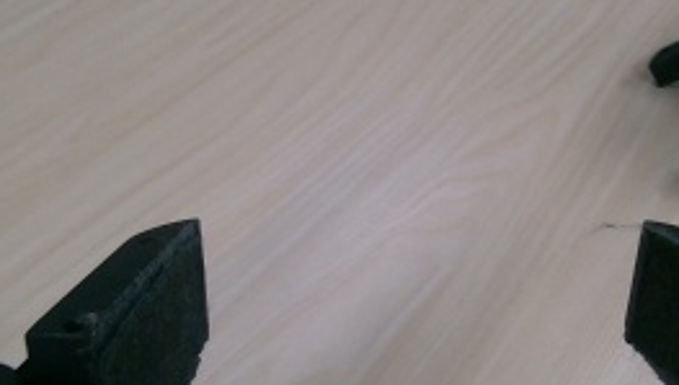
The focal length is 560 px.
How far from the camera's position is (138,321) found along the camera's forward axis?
7.4cm

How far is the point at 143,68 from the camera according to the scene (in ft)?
1.096

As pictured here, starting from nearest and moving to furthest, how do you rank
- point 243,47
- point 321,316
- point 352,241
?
point 321,316 → point 352,241 → point 243,47

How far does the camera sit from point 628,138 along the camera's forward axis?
309mm

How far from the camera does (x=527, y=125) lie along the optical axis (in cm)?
31.3

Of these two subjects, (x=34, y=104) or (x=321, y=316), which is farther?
(x=34, y=104)

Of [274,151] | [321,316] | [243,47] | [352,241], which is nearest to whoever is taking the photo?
[321,316]

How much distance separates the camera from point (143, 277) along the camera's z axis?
0.254 ft

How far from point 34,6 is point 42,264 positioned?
0.625 feet

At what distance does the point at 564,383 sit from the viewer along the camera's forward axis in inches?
9.07

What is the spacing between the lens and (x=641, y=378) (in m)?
0.231

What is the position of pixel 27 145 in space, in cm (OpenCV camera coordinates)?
(-16.2, -2.4, 30.0)

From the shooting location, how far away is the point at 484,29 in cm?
35.9

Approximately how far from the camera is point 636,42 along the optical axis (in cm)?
35.5

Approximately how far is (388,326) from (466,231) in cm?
6.4

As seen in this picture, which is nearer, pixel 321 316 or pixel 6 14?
pixel 321 316

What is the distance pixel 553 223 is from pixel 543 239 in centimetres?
1.1

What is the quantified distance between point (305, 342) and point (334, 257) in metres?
0.043

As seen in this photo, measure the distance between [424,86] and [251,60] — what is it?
0.339 feet

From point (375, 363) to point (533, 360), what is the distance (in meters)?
0.069

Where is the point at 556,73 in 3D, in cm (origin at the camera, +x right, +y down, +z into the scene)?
(13.2, -7.2, 33.8)

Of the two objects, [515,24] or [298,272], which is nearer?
[298,272]

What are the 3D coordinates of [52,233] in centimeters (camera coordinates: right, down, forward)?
(-13.5, 2.0, 27.0)
